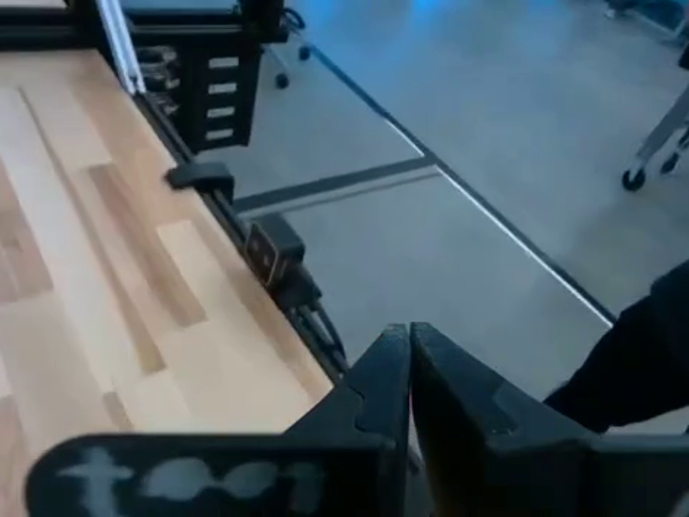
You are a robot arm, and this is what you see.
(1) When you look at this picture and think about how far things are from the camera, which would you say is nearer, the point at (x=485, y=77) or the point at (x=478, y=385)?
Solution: the point at (x=478, y=385)
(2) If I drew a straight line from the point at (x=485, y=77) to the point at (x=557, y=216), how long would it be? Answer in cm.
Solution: about 139.0 centimetres
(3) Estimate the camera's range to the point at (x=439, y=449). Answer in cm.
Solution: about 7.7 centimetres
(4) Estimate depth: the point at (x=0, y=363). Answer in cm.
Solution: about 32.0 centimetres
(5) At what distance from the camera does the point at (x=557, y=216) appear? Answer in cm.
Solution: about 215.4 centimetres
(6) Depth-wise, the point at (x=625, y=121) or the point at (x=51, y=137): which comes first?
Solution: the point at (x=51, y=137)
